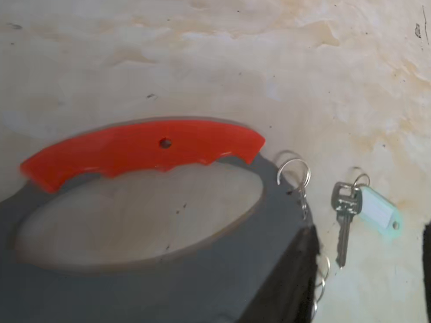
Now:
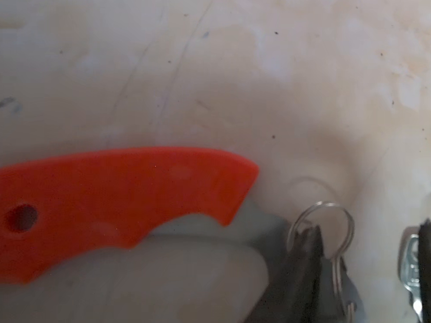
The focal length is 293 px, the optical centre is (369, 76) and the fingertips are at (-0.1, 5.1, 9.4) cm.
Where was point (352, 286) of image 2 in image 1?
[307, 204]
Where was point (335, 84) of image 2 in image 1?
[303, 104]
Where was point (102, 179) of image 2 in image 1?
[198, 132]
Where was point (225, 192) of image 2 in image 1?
[249, 148]
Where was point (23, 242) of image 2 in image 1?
[164, 154]
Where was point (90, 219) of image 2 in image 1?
[191, 149]
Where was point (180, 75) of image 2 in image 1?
[227, 92]
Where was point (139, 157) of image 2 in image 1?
[213, 125]
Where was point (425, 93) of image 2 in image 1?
[352, 115]
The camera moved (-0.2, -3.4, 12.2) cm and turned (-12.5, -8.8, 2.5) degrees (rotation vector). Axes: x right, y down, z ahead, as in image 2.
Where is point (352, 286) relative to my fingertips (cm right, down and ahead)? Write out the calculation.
In image 1: (307, 204)
Lens distortion: small
Corrected for the turn = (307, 204) rotated by (12.5, 8.8, -2.5) degrees = (359, 133)
Parallax in y = 133 - 286 = -153 px
Pixels from centre = 133 - 76 = 57 px
Depth = (focal length · move down - pixels from centre · move ahead) / parallax = (293 · (-3.4) - 57 · 12.2) / (-153) = (-996.2 - 695.4) / (-153) = -1691.6 / (-153) = 11.1 cm
Right of the camera ≈ -0.7 cm
Down from the camera ≈ 7.5 cm
From the fingertips = (right, down, depth) - fingertips = (-0.7, 7.5, 11.1) - (-0.1, 5.1, 9.4) = (-0.6, 2.4, 1.7) cm
Is that point where the fingertips would close? no
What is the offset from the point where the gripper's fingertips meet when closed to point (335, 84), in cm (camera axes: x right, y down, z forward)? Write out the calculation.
In image 1: (303, 104)
Lens distortion: small
Corrected for the turn = (303, 104) rotated by (12.5, 8.8, -2.5) degrees = (349, 42)
Parallax in y = 42 - 84 = -42 px
Pixels from centre = 42 - 76 = -34 px
Depth = (focal length · move down - pixels from centre · move ahead) / parallax = (293 · (-3.4) - (-34) · 12.2) / (-42) = (-996.2 - (-414.8)) / (-42) = -581.4 / (-42) = 13.8 cm
Right of the camera = (x - centre x) · depth / focal length = (335 - 369) · 13.8 / 293 = -1.6 cm
Down from the camera = (y - centre y) · depth / focal length = (84 - 76) · 13.8 / 293 = 0.4 cm
From the fingertips = (right, down, depth) - fingertips = (-1.6, 0.4, 13.8) - (-0.1, 5.1, 9.4) = (-1.5, -4.7, 4.4) cm
Is that point where the fingertips would close? no
